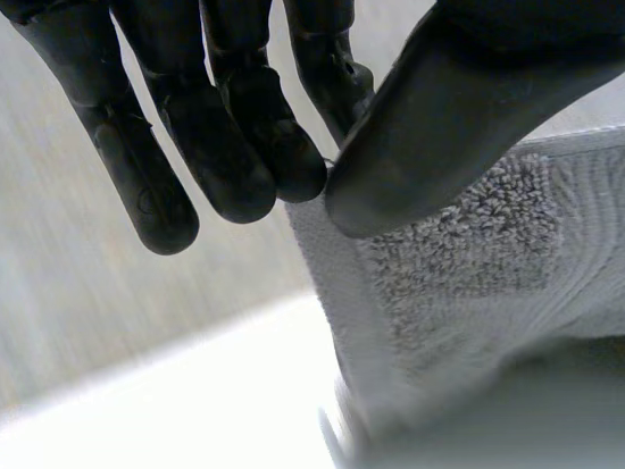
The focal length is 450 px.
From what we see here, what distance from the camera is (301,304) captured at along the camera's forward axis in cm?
58.1

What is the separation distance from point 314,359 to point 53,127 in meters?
0.38

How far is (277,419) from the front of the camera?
358mm

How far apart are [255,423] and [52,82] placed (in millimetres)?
412

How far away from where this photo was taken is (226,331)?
0.56 meters

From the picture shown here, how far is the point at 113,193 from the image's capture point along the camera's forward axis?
1.691 feet

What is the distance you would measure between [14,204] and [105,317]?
0.530 feet

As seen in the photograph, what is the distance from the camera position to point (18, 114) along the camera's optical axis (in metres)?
0.47

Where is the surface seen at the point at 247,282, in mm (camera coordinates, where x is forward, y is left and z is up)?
(595, 88, -64)

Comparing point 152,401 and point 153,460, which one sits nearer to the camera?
point 153,460

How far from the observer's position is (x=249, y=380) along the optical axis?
1.397 feet

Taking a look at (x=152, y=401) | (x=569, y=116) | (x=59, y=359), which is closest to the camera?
(x=152, y=401)

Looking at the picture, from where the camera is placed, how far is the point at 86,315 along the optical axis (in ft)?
1.70

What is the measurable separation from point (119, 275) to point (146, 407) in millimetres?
174

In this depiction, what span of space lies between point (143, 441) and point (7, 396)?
24.1 cm

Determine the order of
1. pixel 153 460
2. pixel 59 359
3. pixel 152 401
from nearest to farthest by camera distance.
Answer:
pixel 153 460
pixel 152 401
pixel 59 359

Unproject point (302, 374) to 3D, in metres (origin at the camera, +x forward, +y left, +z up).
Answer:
(0.419, 0.009, -0.132)

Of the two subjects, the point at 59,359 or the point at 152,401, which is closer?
the point at 152,401

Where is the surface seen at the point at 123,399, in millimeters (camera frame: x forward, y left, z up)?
(452, 197, -171)

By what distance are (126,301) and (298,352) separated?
229mm

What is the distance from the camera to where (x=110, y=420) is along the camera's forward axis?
415 mm

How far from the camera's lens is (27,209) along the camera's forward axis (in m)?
0.48

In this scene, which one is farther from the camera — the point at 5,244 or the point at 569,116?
the point at 569,116
